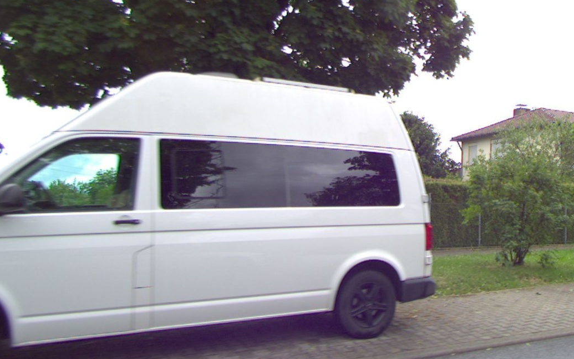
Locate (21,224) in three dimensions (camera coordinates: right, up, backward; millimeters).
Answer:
(-1892, -323, -4331)

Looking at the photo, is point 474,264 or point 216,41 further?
point 474,264

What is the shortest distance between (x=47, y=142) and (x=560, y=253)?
11.3m

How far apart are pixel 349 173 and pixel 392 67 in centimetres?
341

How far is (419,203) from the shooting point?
571 cm

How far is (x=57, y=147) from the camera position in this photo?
15.1ft

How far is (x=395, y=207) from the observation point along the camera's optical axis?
5583 millimetres

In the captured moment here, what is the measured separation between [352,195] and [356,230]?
340 mm

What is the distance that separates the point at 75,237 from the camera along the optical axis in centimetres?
445

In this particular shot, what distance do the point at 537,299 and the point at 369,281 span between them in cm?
310

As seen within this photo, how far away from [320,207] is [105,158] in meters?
2.09

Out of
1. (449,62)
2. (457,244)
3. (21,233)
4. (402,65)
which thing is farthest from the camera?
(457,244)

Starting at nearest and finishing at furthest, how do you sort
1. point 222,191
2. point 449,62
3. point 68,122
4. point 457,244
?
point 68,122
point 222,191
point 449,62
point 457,244

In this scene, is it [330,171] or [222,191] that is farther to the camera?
[330,171]

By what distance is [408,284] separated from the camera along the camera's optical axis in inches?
221

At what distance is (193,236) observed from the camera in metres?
4.74

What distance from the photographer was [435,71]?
9.59m

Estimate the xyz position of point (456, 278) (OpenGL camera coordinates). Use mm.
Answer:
(2851, -1601, -8844)

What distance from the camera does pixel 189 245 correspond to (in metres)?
4.73

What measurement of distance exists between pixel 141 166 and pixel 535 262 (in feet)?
28.8

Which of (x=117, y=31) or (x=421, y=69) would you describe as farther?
(x=421, y=69)

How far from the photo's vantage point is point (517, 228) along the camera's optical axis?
34.8ft

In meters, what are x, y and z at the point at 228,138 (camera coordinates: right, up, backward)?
(-0.50, 0.35, -5.06)
